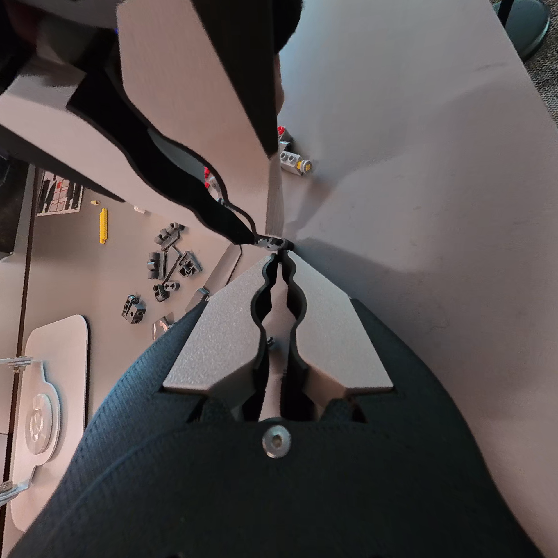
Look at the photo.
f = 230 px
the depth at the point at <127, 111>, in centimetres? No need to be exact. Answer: 7 centimetres
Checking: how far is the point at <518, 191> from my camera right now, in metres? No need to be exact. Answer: 0.10 metres
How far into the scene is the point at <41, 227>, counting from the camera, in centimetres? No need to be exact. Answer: 37 centimetres
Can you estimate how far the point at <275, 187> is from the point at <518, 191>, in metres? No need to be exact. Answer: 0.11 metres
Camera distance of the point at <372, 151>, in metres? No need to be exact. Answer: 0.14 metres
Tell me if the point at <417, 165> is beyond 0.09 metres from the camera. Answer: yes
